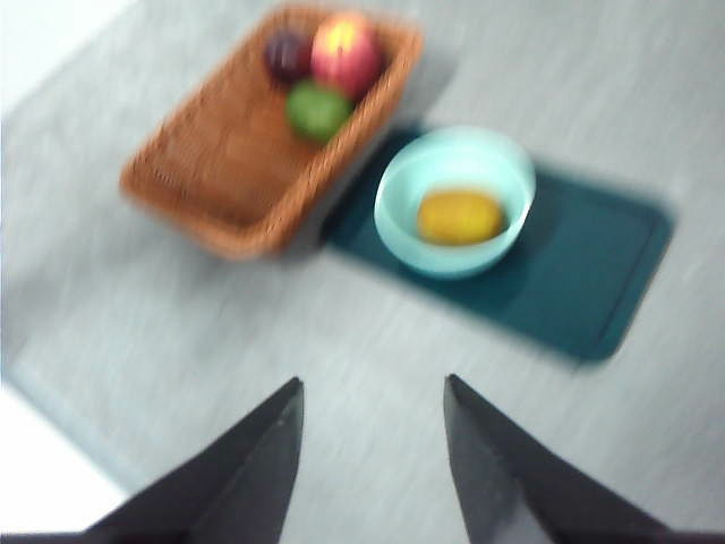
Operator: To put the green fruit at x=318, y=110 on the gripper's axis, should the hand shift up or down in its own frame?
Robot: Move the gripper up.
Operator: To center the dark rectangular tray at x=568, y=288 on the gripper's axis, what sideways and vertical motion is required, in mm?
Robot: You'd move 153 mm right and 86 mm down.
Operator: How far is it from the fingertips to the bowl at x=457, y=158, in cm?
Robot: Estimated at 34 cm.
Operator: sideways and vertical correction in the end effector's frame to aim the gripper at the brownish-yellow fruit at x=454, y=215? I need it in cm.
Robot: Go 7 cm right and 3 cm down.
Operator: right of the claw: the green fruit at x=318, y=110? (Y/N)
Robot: N
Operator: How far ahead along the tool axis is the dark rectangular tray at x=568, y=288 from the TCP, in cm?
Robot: I'd say 26 cm.
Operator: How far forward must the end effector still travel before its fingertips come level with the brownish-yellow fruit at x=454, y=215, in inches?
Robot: Roughly 11 in ahead of the tips.
